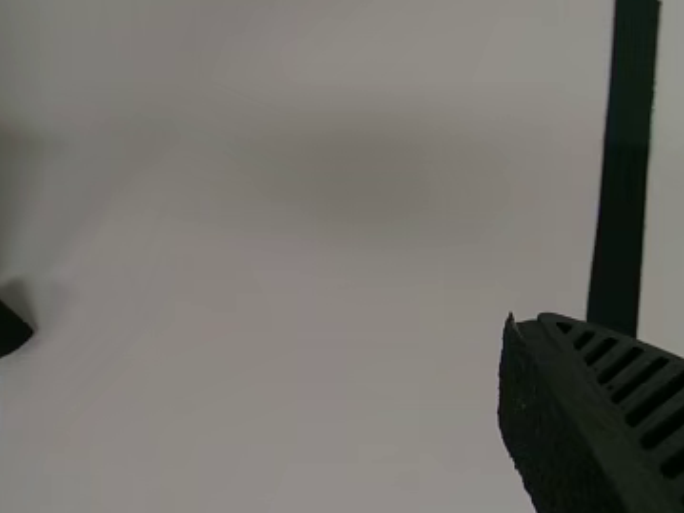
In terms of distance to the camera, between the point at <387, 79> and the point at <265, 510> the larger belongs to the point at <387, 79>.
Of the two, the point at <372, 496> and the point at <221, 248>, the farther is the point at <221, 248>.
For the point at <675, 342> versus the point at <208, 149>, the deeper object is the point at <208, 149>.
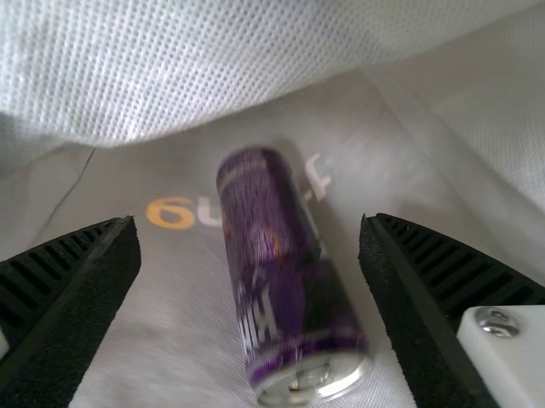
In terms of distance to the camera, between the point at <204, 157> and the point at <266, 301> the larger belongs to the point at <204, 157>.
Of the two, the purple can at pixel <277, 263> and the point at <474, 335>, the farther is the purple can at pixel <277, 263>.
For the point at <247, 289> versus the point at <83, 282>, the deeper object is the point at <247, 289>.
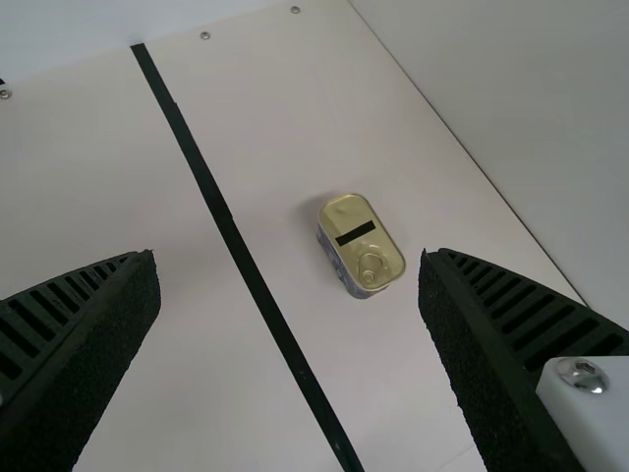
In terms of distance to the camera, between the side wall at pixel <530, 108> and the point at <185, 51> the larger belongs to the point at <185, 51>.
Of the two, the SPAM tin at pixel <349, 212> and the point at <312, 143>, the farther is the point at <312, 143>.
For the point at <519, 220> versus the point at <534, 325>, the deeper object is the point at <519, 220>.
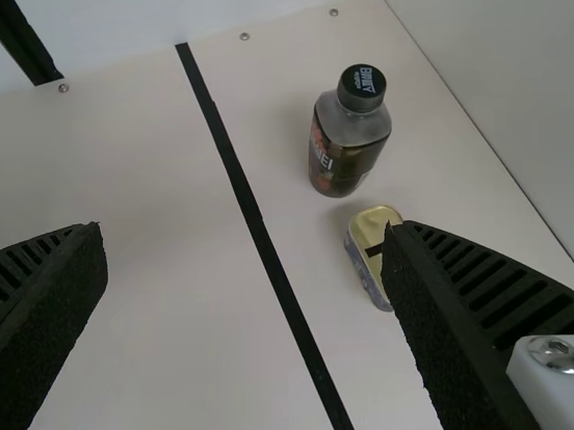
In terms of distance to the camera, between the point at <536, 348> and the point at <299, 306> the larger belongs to the point at <299, 306>.
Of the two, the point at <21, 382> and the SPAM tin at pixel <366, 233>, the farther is the SPAM tin at pixel <366, 233>.
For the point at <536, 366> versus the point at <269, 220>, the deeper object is the point at <269, 220>.
